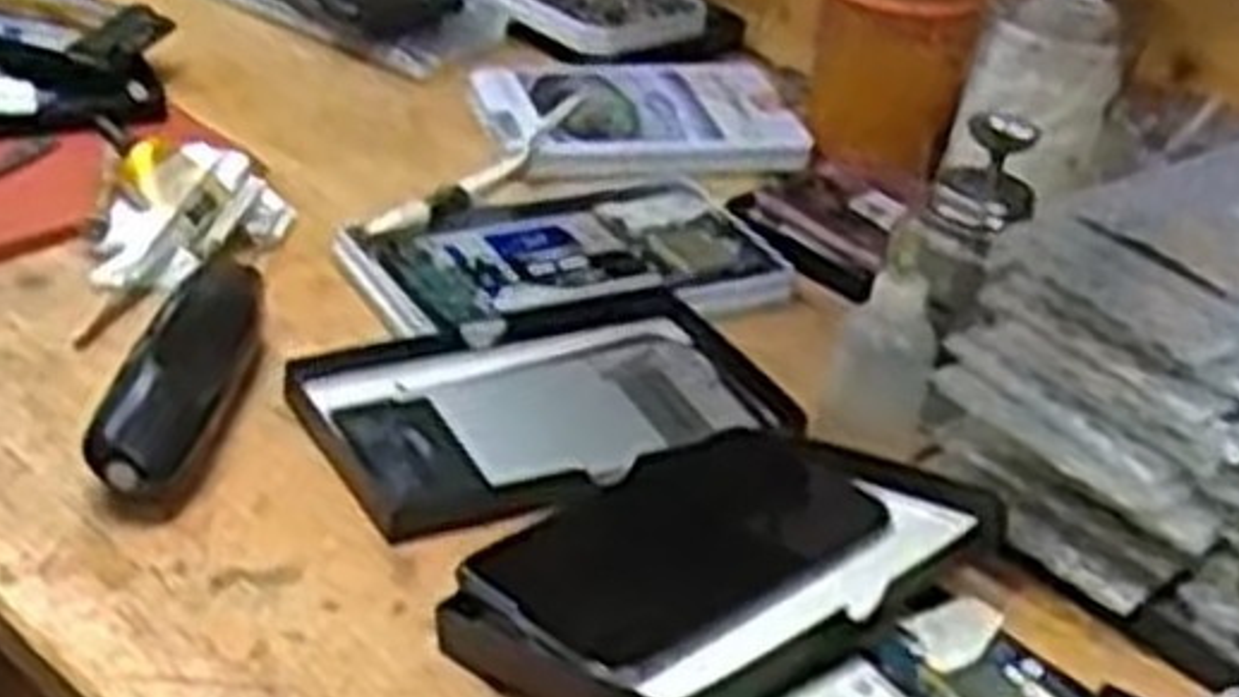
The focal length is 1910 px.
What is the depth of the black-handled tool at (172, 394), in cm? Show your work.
Edges: (247, 264), (115, 495)
Real size across the view ~ 9.8 cm
Size in pixels = sqrt((247 - 115)**2 + (495 - 264)**2) = 266 px
Depth = focal length * real size / size in pixels = 1910 * 9.8 / 266 = 70.4 cm
